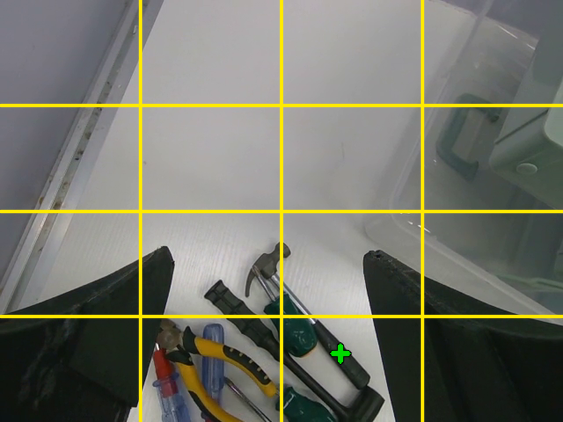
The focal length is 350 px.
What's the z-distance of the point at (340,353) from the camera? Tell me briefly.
The range from the camera to the point at (340,353) is 341 mm.
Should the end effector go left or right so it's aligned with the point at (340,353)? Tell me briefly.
Relative to the end effector, the point at (340,353) falls on the right.
